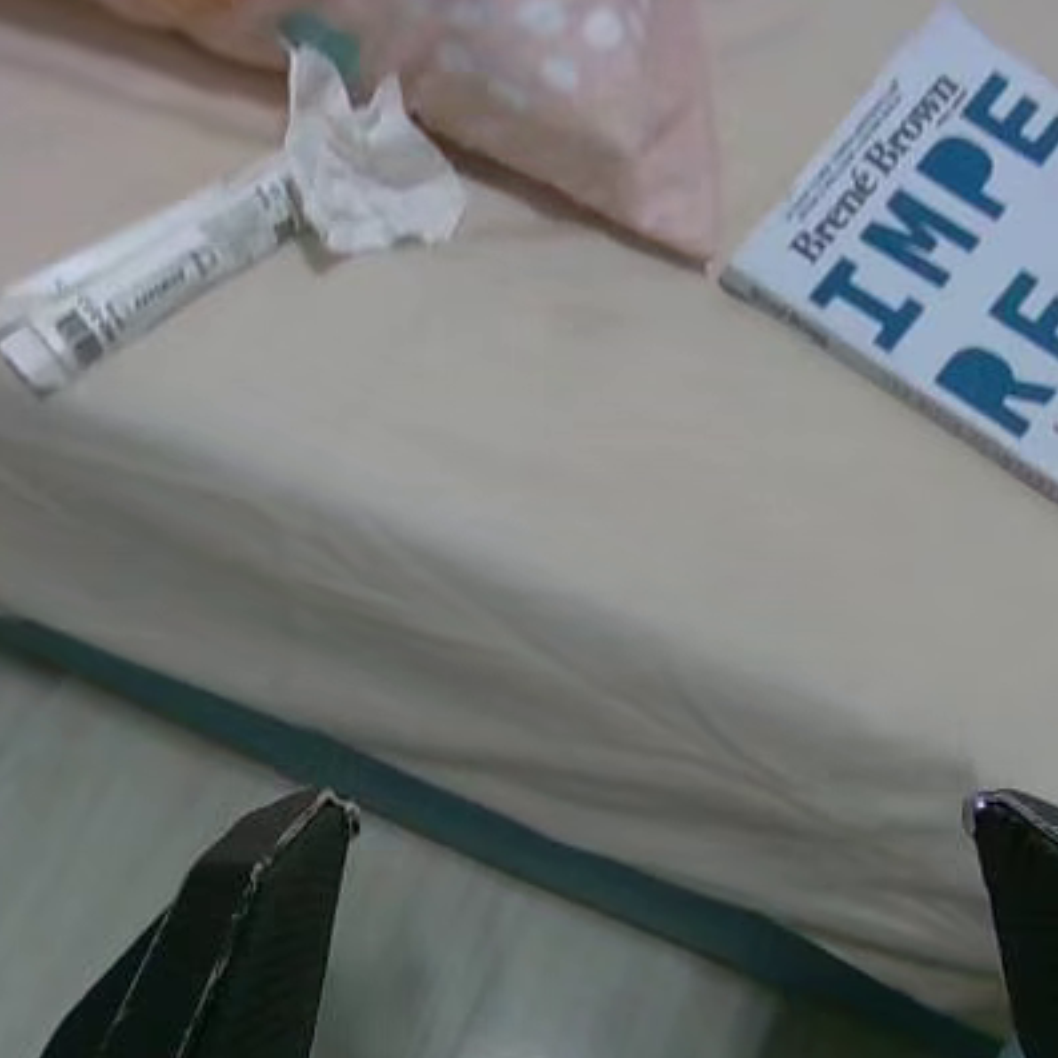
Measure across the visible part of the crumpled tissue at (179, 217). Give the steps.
Real size ≈ 16.1 cm
Edge pixels: (22, 280), (413, 125)
Size in pixels = √((413 - 22)² + (280 - 125)²) = 421 px
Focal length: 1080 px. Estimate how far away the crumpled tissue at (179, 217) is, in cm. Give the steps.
Distance from the camera = focal length · real size / size in pixels = 1080 · 16.1 / 421 = 41.3 cm
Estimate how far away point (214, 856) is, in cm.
9.1
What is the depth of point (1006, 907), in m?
0.106
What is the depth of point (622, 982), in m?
0.756
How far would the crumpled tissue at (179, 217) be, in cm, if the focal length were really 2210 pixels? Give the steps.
Distance from the camera = focal length · real size / size in pixels = 2210 · 16.1 / 421 = 84.5 cm
